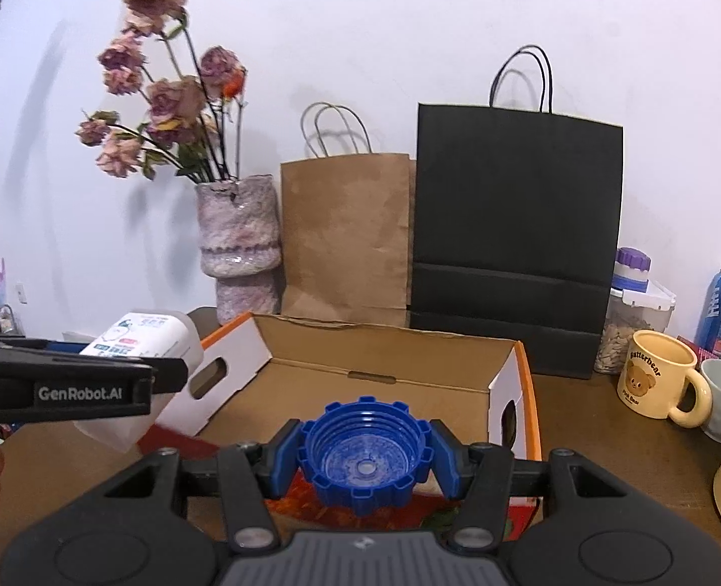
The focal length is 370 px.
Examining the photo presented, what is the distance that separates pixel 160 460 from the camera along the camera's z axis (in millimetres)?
76

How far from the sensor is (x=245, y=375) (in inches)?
16.87

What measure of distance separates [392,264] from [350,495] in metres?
0.424

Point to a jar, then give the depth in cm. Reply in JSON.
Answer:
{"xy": [635, 314], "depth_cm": 38.7}

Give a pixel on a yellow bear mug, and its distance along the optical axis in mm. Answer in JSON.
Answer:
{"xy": [660, 384], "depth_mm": 315}

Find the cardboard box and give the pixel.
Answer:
(414, 401)

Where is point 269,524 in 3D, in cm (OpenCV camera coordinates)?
(-1.7, 4.1, 5.6)

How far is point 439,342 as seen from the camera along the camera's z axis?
40.4 centimetres

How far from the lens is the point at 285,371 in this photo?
0.462 meters

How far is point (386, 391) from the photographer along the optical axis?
16.38 inches

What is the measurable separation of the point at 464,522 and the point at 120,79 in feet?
2.221

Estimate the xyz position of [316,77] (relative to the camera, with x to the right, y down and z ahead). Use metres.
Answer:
(-0.071, -0.354, 0.533)

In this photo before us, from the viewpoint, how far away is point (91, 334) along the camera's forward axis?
0.947 m

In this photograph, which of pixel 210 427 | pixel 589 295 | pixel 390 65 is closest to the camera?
pixel 210 427

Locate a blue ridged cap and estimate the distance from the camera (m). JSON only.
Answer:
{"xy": [363, 454], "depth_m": 0.129}

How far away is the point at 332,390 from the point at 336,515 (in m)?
0.202

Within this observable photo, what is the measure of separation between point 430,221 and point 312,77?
32.6 cm

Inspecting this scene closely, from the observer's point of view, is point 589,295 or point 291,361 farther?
point 291,361

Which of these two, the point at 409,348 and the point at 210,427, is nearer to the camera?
the point at 210,427

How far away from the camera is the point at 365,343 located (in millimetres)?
433

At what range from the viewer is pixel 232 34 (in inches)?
21.35
